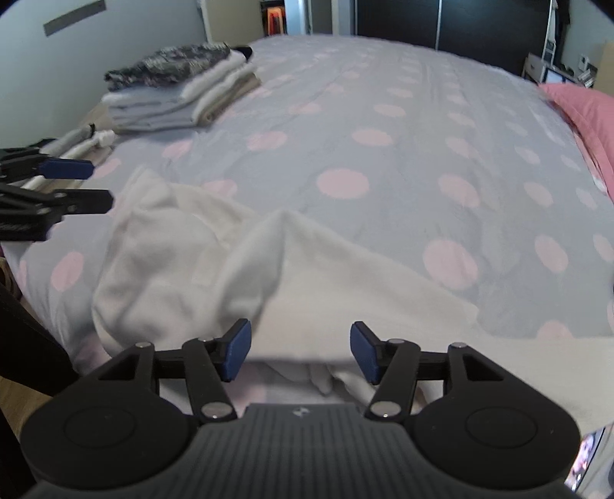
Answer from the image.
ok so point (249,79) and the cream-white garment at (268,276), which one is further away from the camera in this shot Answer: point (249,79)
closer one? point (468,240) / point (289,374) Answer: point (289,374)
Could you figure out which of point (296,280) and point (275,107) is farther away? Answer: point (275,107)
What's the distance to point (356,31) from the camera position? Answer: 189.7cm
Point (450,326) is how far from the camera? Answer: 24.0cm
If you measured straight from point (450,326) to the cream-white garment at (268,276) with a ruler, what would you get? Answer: 17.4cm
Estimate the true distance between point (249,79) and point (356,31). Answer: 204.0cm
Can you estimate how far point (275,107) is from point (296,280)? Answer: 48.3cm
